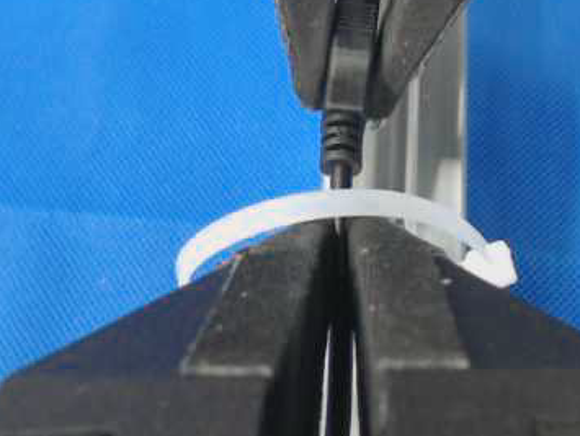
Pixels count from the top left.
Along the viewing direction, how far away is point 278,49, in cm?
Roughly 26.4 cm.
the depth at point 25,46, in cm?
Roughly 26.8 cm from the viewpoint.
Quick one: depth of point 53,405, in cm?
Point 53,405 sits about 7.9 cm away.
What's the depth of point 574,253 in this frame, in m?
About 0.237 m from the camera.
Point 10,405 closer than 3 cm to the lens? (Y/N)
N
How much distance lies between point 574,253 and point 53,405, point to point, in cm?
That's roughly 17.8 cm.
